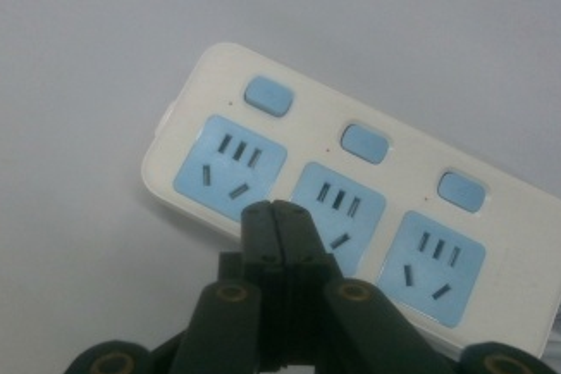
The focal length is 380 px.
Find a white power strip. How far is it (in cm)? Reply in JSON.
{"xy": [365, 199], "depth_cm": 14.3}
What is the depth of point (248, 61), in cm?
15.1
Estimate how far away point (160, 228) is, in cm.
16.8
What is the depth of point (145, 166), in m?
0.14
